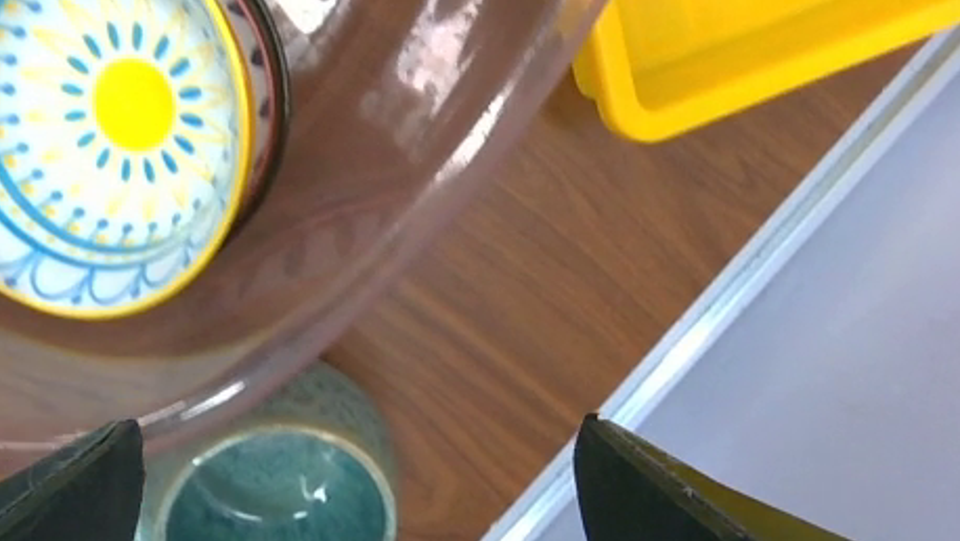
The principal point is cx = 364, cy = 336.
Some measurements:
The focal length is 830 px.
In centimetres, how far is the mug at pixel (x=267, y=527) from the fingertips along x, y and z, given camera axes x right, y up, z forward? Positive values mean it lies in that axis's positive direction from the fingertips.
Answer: (-4.5, -7.2, 24.0)
